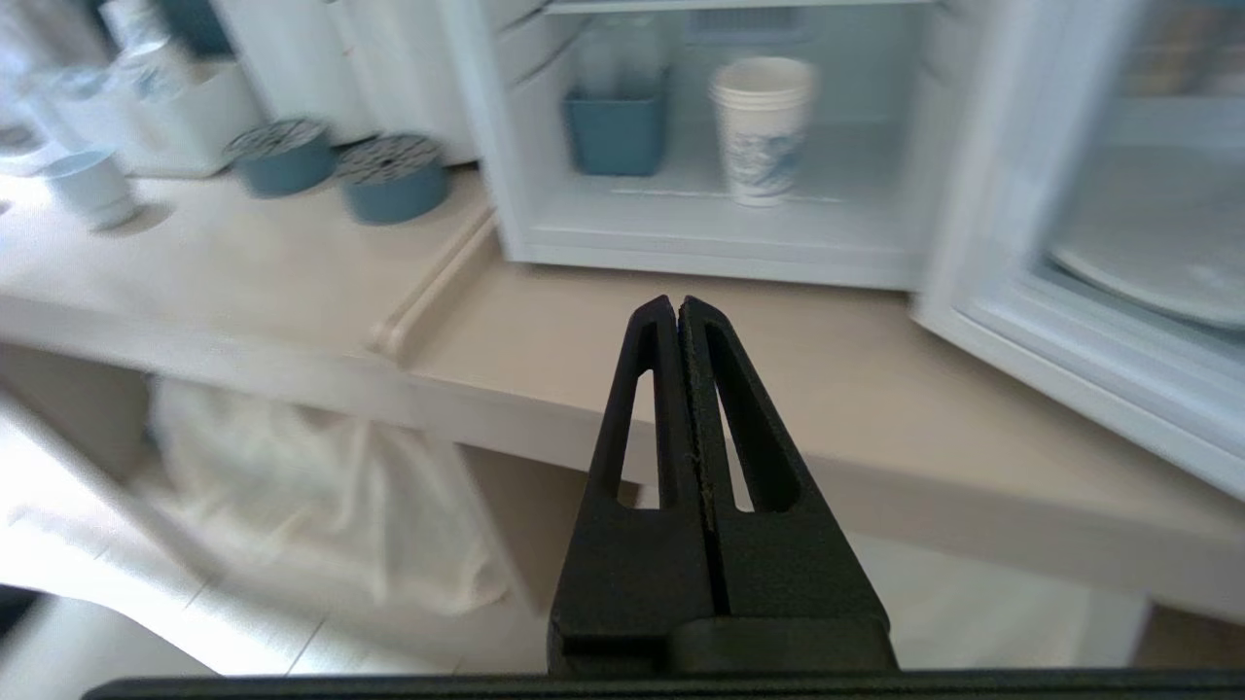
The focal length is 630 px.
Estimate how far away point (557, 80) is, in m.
0.539
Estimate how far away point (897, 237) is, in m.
0.476
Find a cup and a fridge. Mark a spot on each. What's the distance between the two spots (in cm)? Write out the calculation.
Cup: at (763, 90), depth ≈ 48.2 cm
Fridge: at (1022, 176), depth ≈ 34.8 cm
Gap in the image plane ≈ 15.4 cm
Depth gap = 48.2 - 34.8 = 13.4 cm
Distance = √(gap in the image plane² + depth gap²) = √(15.4² + 13.4²) = 20.4 cm
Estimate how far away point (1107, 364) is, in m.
0.370
